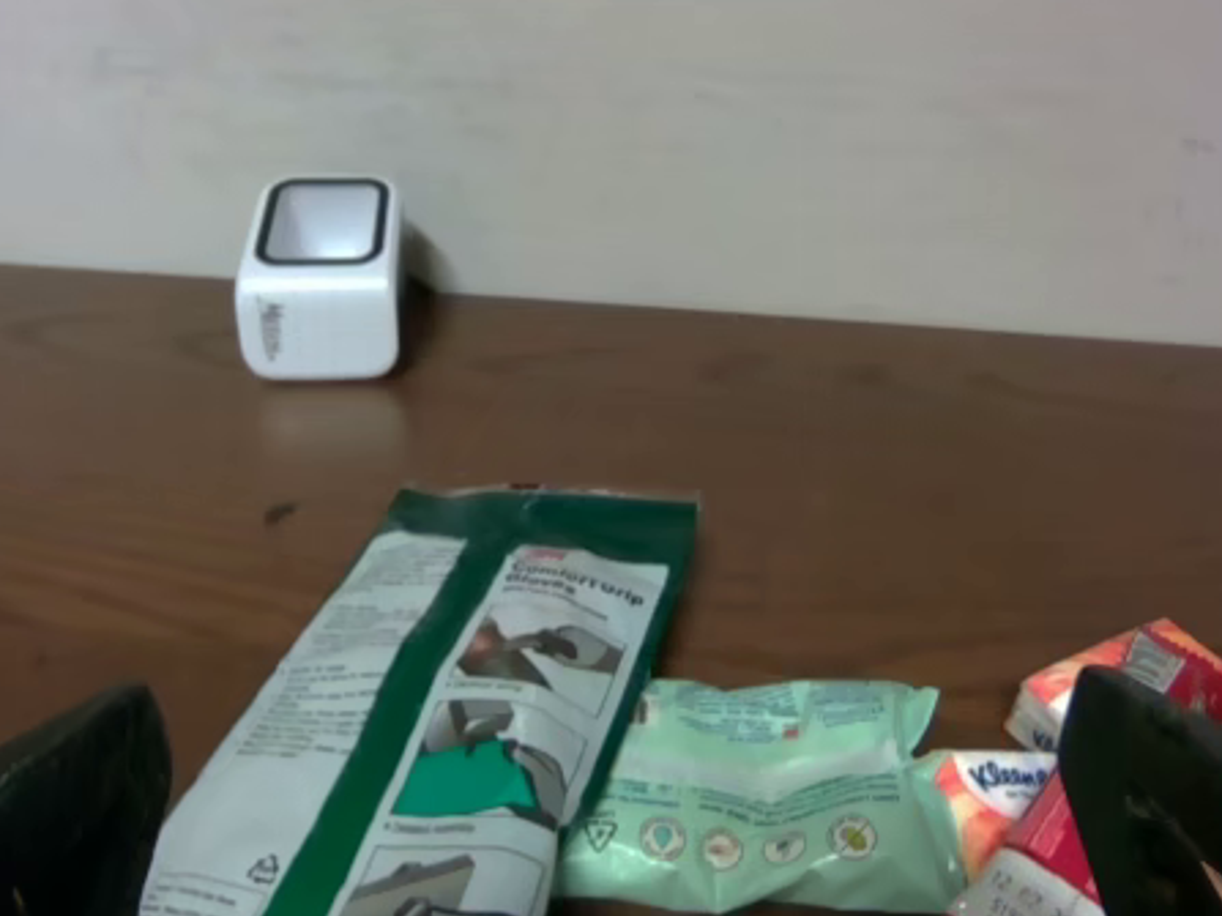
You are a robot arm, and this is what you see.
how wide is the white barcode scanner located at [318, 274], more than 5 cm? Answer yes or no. yes
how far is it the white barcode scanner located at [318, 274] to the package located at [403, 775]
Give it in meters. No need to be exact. 0.31 m
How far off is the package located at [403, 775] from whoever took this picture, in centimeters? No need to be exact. 25 cm
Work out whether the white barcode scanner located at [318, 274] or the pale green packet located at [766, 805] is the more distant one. the white barcode scanner
